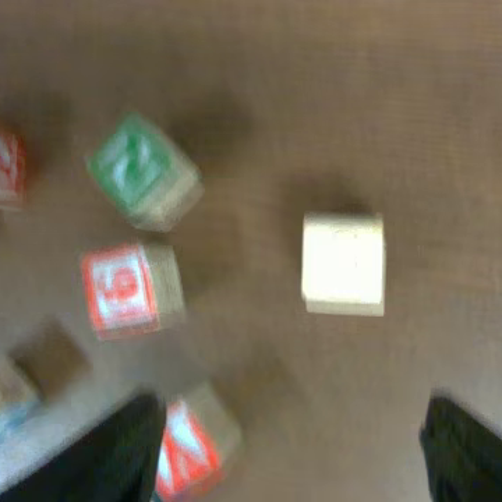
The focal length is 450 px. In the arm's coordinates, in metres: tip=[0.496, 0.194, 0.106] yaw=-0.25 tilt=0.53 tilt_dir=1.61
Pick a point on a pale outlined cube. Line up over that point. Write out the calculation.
Pale outlined cube: pixel (342, 274)
Spot straight below the gripper: (331, 345)
Offset right in the image ≈ 0.006 m
Offset up in the image ≈ 0.032 m
Image right, in the arm's axes = (cos(yaw), sin(yaw)) = (cos(-0.25), sin(-0.25)) = (0.969, -0.247)
Image up, in the arm's axes = (-sin(yaw), cos(yaw)) = (0.247, 0.969)
Move = offset right × image right + offset up × image up = 0.006 × (0.969, -0.247) + 0.032 × (0.247, 0.969) = (0.014, 0.030) m
Target = tip + move = (0.496, 0.194) + (0.014, 0.030) = (0.510, 0.224) m
Distance to move = √(0.014² + 0.030²) = 0.033 m
Already lined up (within 0.02 m)? 0.033 ≥ 0.02, so no
